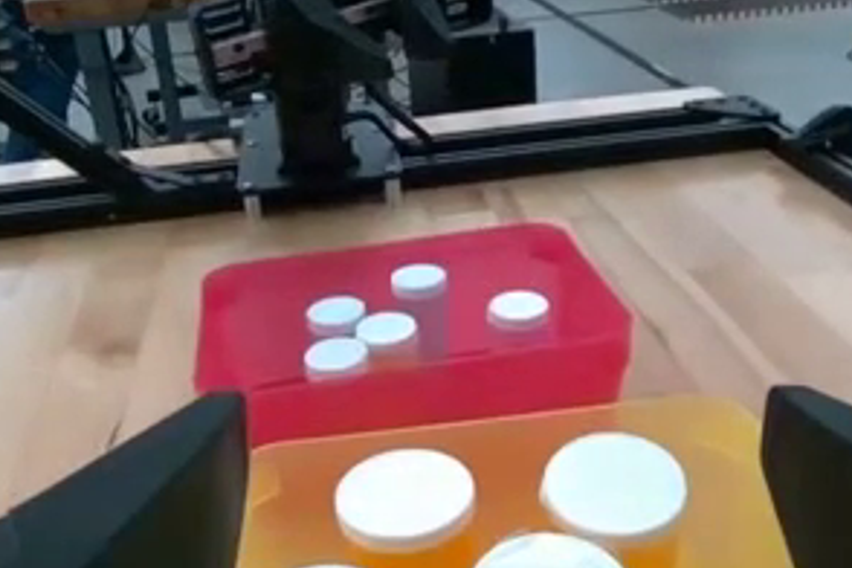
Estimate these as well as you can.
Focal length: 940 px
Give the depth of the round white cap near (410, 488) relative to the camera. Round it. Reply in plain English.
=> 31 cm.
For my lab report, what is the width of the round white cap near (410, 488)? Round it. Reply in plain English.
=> 5 cm, roughly.
